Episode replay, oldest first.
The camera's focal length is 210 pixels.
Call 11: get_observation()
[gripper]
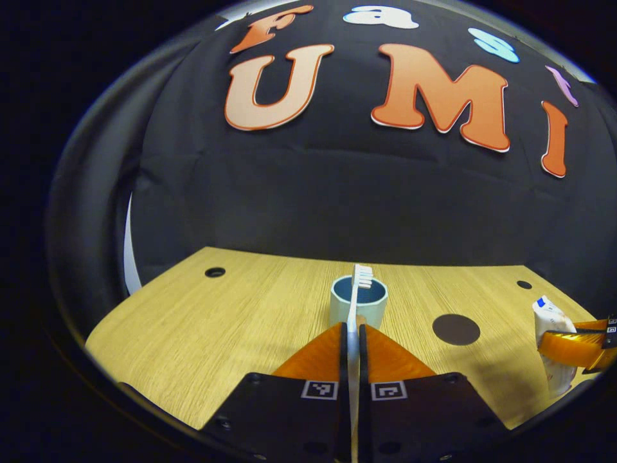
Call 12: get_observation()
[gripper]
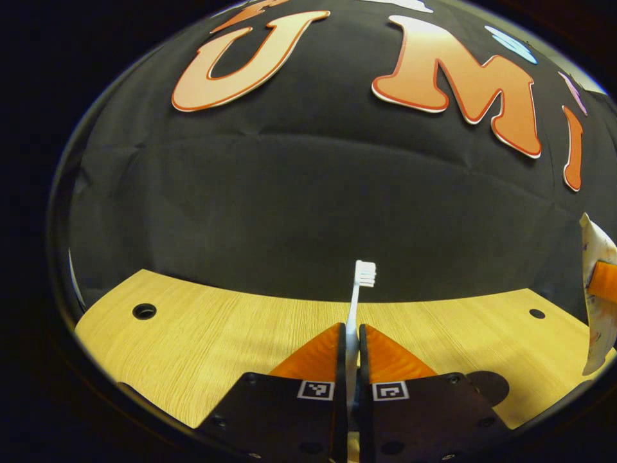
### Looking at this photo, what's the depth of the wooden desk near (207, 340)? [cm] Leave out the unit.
25.4

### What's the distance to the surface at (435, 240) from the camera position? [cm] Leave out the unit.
30.3

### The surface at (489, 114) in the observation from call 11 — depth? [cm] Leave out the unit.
28.3

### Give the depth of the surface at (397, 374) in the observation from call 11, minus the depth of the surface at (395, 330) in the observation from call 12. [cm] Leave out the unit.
-23.0

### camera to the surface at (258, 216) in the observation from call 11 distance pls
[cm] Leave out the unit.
57.2

